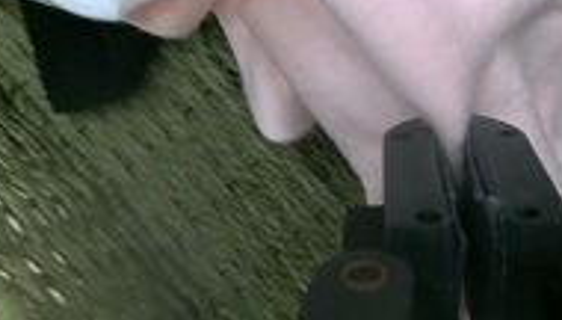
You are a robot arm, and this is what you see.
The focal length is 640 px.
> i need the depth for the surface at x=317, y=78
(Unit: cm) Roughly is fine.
Around 13 cm.
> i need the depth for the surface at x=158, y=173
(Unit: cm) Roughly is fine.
Around 21 cm.
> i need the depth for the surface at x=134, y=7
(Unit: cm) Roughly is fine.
Around 14 cm.
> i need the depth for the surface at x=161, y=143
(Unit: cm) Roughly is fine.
Around 21 cm.
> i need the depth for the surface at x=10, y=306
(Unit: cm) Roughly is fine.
Around 15 cm.
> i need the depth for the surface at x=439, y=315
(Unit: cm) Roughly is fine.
Around 8 cm.
